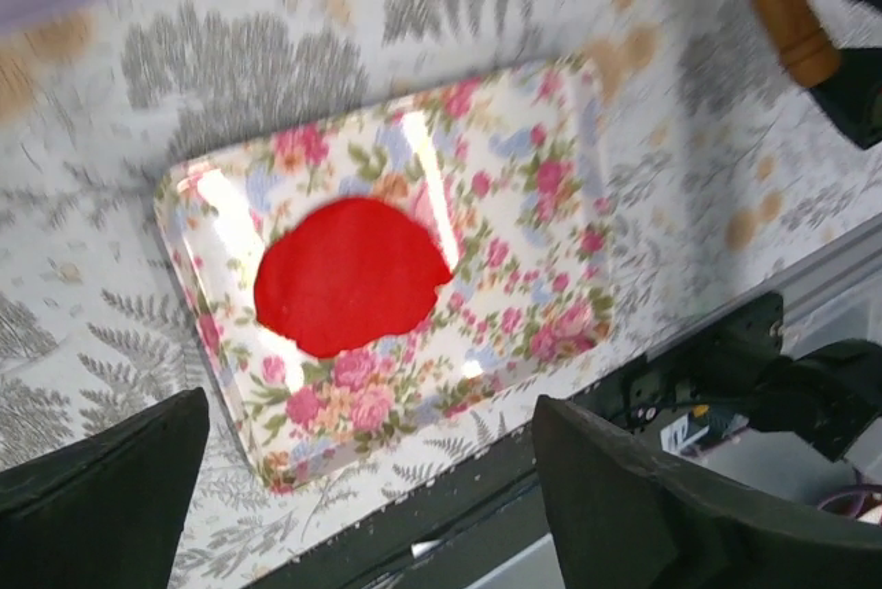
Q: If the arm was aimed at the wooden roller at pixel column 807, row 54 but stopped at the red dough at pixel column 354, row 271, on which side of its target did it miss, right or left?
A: left
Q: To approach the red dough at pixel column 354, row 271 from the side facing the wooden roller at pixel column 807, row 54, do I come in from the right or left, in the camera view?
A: right
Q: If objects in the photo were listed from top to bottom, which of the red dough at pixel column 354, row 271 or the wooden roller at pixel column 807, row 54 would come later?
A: the red dough
